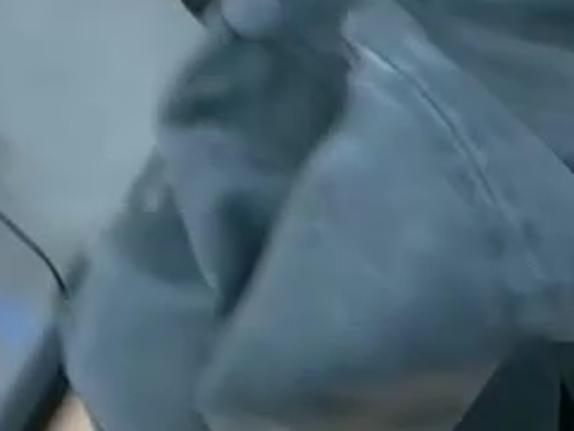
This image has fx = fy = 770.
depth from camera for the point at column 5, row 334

Roughly 190.5 cm from the viewpoint.

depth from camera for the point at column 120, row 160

Roughly 209.8 cm from the viewpoint.

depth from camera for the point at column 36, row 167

Roughly 228.9 cm from the viewpoint.

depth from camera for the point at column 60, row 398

Roughly 41.5 cm from the viewpoint.

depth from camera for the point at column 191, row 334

Roughly 17.1 cm from the viewpoint.

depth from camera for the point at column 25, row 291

Roughly 197.5 cm from the viewpoint.

